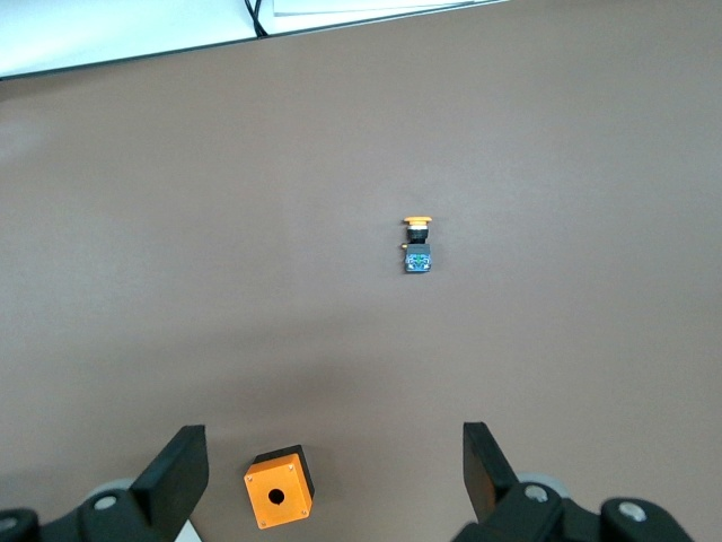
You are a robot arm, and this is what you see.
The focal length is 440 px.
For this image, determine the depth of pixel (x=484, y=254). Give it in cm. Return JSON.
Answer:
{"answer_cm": 63}
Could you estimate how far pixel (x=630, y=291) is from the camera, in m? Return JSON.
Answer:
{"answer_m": 0.63}
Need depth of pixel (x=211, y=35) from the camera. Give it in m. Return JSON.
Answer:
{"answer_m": 0.63}
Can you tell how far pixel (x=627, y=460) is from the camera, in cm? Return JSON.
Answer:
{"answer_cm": 64}
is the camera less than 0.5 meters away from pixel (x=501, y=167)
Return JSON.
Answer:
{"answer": false}
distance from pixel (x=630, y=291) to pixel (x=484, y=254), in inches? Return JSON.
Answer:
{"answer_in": 9}
